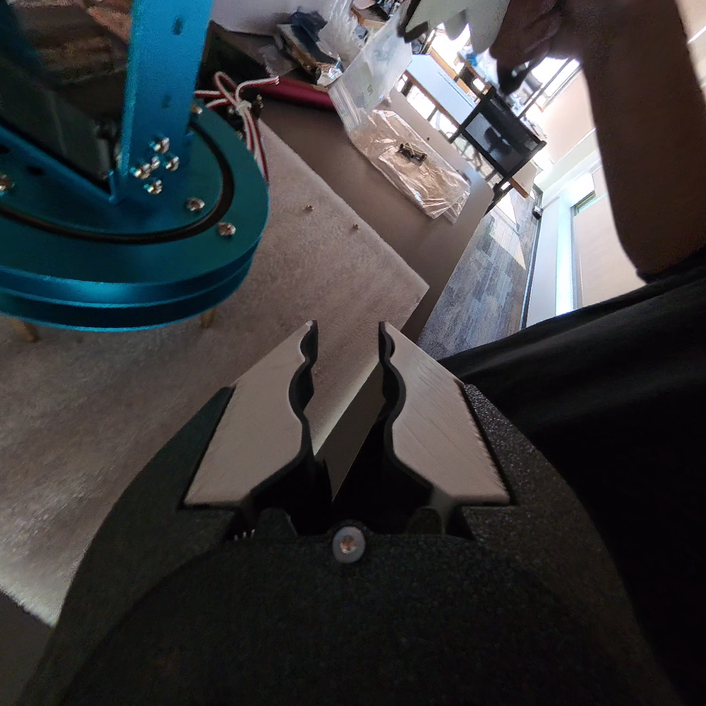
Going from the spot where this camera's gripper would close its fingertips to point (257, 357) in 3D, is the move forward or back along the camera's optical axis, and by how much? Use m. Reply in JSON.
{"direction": "forward", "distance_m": 0.026}

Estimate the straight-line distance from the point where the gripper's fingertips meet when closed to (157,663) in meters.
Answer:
0.129

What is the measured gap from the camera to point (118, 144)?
0.087 m

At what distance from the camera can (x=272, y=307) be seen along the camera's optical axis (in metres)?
0.199

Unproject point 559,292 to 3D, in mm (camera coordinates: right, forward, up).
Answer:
(1854, 2664, 544)

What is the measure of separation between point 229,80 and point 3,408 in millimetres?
244

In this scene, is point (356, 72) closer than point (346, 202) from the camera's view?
Yes

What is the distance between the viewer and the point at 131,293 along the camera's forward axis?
9.7cm

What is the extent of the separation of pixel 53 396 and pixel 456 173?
0.536 metres

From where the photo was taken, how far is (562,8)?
217 mm

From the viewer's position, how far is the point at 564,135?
4.544m

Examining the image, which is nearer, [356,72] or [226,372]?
[226,372]

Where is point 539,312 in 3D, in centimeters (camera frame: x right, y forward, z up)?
(167.1, 264.7, 36.0)

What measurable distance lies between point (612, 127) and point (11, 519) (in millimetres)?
448

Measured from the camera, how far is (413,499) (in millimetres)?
71

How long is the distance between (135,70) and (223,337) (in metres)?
0.121

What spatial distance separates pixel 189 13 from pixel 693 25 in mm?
6740

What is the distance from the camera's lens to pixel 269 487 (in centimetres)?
6.5

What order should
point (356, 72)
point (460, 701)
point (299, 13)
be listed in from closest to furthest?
point (460, 701)
point (356, 72)
point (299, 13)

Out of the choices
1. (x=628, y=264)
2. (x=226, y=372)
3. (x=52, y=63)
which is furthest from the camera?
(x=628, y=264)

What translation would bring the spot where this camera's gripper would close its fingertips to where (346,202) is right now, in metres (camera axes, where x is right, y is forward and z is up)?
(-0.006, 0.145, 0.137)

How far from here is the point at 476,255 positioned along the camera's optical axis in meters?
2.936

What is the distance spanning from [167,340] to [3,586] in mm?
105

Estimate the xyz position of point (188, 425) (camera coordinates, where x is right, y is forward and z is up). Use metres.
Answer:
(-0.044, 0.079, -0.019)

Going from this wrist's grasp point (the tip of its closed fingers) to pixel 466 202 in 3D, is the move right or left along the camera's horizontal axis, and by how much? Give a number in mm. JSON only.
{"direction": "right", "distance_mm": 176}

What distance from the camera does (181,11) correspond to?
7.2 centimetres

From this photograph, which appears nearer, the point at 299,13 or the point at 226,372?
the point at 226,372
